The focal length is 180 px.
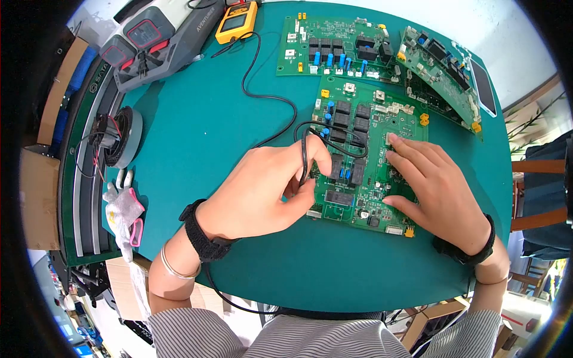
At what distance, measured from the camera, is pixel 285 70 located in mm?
245

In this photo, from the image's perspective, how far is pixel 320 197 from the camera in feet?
0.707

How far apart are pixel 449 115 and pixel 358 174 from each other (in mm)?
217

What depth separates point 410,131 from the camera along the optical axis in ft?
0.723

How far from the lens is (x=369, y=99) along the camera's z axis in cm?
23.0

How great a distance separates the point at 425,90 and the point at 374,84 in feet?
0.303

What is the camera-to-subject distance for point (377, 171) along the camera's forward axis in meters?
0.221

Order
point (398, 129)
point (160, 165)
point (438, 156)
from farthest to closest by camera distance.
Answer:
point (160, 165)
point (398, 129)
point (438, 156)

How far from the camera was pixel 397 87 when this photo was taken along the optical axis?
233 millimetres

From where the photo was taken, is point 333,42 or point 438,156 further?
point 333,42

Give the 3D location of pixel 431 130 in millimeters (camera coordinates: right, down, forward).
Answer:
(200, -78, 217)

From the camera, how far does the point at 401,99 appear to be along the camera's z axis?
0.226m

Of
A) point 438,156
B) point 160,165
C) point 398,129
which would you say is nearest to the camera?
point 438,156

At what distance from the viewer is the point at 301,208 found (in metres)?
0.163

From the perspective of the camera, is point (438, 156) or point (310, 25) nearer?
point (438, 156)

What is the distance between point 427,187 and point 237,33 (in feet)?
1.237

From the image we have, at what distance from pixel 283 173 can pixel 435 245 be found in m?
0.226

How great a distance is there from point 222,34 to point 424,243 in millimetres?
481

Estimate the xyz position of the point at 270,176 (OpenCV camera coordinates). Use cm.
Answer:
(-2.2, -0.4, 13.8)

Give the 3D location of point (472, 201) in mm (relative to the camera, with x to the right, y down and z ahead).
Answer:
(196, 23, 136)

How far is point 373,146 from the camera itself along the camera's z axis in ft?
0.735

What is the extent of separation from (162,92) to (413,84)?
1.547 feet
